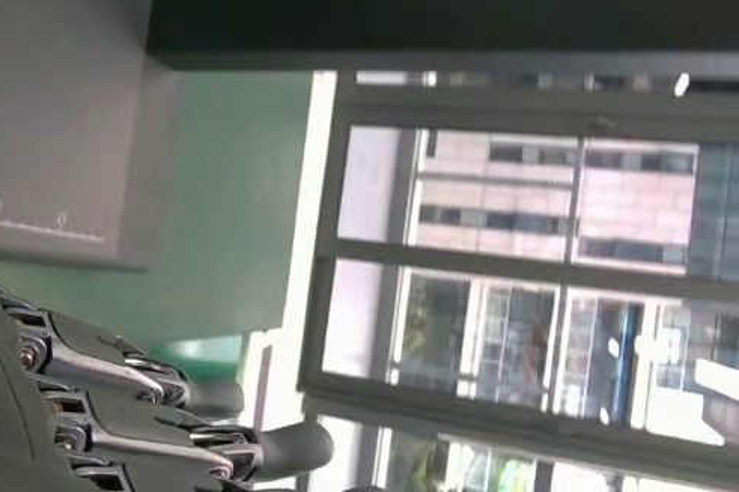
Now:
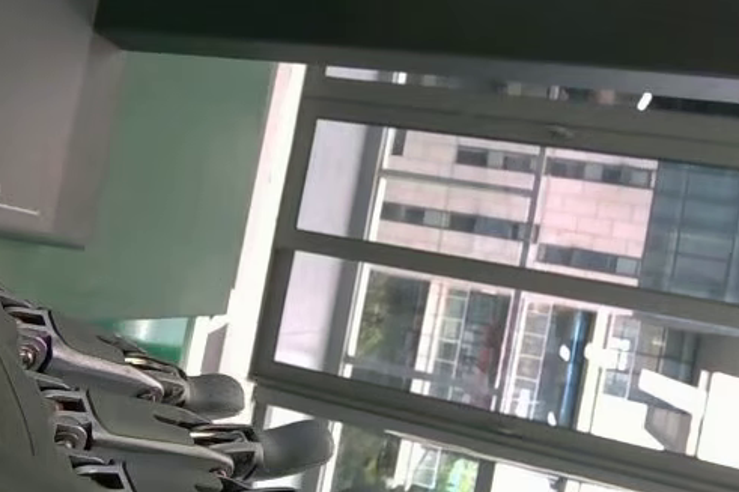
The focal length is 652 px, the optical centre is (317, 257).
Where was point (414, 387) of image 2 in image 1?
[461, 389]
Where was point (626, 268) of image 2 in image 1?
[673, 257]
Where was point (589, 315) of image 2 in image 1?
[636, 307]
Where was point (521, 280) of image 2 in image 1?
[564, 275]
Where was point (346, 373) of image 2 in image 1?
[393, 379]
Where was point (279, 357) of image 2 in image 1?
[326, 366]
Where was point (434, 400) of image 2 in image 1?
[481, 402]
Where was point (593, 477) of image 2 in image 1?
[656, 474]
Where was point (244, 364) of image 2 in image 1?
[292, 375]
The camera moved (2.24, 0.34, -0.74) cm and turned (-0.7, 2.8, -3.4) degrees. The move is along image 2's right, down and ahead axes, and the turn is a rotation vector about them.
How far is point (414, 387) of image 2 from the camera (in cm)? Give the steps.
In image 1: (461, 389)
Lens distortion: small
Without the rotation = (461, 389) rotated by (0.7, -2.8, 3.4) degrees = (420, 387)
Parallax in x = 420 − 414 = 6 px, too small to triangulate
Depth ≈ 214.6 cm
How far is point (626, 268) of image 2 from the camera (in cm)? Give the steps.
In image 1: (673, 257)
Lens distortion: small
Without the rotation = (673, 257) rotated by (0.7, -2.8, 3.4) degrees = (632, 269)
Parallax in x = 632 − 626 = 6 px, too small to triangulate
Depth ≈ 197.7 cm
